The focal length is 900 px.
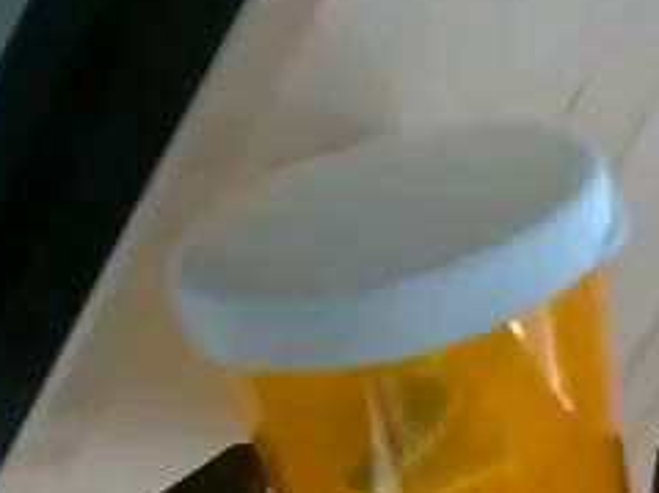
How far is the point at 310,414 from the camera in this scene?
88 millimetres

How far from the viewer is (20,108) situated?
10.5 centimetres

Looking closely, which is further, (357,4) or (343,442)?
(357,4)

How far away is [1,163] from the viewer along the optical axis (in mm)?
106

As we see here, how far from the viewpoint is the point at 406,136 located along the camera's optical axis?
0.11 m

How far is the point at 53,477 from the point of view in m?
0.12

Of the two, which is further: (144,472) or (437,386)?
(144,472)

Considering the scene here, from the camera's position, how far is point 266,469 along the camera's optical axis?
10.2 centimetres

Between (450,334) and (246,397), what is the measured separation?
26 millimetres

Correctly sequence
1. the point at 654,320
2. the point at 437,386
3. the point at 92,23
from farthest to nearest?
the point at 654,320
the point at 92,23
the point at 437,386

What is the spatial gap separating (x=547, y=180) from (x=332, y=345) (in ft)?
0.09

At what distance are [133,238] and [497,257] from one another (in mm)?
48

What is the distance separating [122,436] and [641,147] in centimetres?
7.8

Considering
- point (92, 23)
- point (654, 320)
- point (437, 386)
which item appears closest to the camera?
point (437, 386)

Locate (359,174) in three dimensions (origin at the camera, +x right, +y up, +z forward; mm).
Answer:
(4, 8, 105)

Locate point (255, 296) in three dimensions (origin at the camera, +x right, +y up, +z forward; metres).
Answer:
(-0.007, -0.005, 0.087)

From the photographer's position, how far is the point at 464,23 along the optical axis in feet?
0.36

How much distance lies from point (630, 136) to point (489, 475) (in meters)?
0.06

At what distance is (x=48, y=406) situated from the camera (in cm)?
11.3

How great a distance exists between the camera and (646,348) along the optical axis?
12.6cm

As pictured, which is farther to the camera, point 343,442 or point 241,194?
point 241,194

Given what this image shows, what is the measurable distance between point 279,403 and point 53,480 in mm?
41

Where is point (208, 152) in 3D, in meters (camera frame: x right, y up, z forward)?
(-0.014, 0.011, 0.109)
